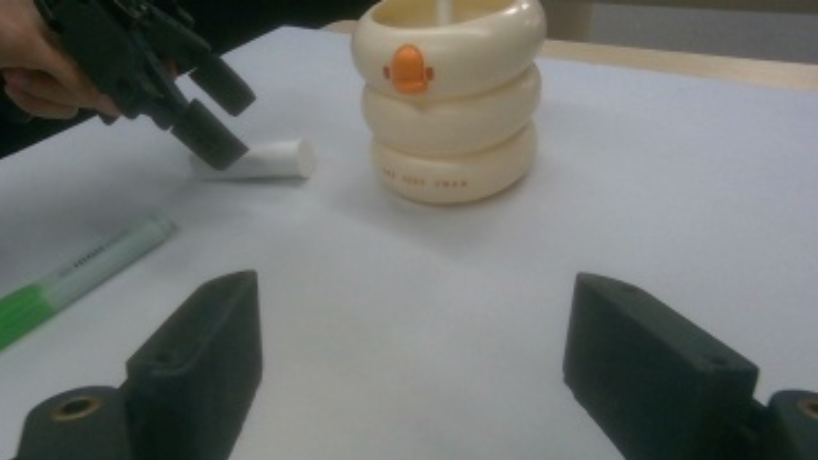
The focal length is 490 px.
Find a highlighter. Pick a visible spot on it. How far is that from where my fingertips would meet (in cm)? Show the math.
Where the fingertips would meet: at (407, 297), depth: about 11.2 cm
Highlighter: at (28, 306), depth: about 26.8 cm
Forward = object depth - fingertip depth = 26.8 - 11.2 = 15.6 cm
Right of the fingertips: about -19.8 cm
Down from the fingertips: about 1.4 cm
Total distance = sqrt(forward^2 + right^2 + down^2) = sqrt(15.6^2 + (-19.8)^2 + 1.4^2) = 25.2 cm
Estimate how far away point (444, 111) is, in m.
0.246
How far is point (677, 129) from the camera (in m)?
0.313
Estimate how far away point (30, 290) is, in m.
0.273
